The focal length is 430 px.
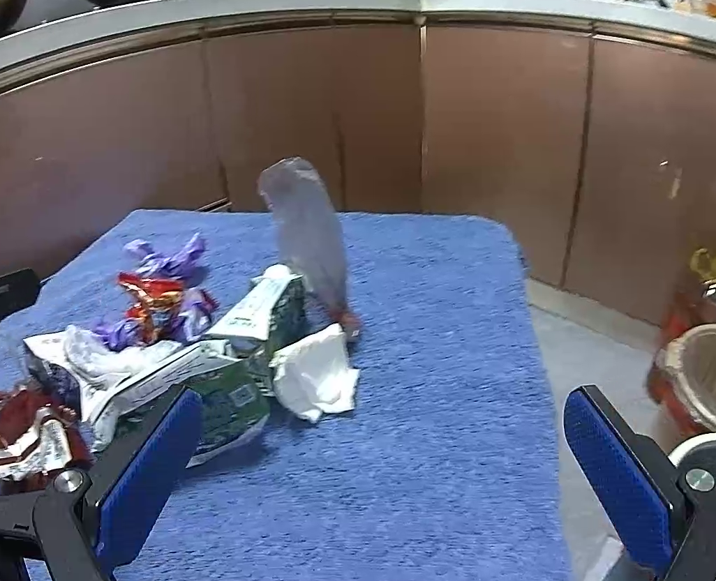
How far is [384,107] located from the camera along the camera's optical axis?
0.968 meters

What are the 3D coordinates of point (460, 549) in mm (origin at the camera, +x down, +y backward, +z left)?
(142, -198, -53)

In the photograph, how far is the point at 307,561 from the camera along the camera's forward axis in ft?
0.657

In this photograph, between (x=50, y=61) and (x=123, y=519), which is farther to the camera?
(x=50, y=61)

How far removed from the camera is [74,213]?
0.559 metres

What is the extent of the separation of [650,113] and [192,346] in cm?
89.4

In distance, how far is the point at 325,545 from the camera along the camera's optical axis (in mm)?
208

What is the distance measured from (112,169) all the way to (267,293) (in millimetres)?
475

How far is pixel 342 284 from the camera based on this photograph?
0.338 metres

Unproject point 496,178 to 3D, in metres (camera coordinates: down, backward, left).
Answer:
(-0.279, -1.007, -0.345)

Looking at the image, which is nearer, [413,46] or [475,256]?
[475,256]

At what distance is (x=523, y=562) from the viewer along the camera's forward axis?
7.30 inches

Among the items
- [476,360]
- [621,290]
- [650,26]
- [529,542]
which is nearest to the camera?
[529,542]

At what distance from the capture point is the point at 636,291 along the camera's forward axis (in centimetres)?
85.8

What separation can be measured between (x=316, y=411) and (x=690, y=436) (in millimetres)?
534

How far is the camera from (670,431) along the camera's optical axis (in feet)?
1.644

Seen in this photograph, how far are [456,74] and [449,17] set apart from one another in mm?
151

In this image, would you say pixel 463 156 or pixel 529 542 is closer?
pixel 529 542

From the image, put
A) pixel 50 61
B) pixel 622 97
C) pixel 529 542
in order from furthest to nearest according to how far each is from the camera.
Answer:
1. pixel 622 97
2. pixel 50 61
3. pixel 529 542

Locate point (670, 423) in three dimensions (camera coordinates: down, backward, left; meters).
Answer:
(0.211, -0.500, -0.467)

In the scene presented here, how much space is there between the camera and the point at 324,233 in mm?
307

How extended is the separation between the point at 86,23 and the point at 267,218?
1.368 feet
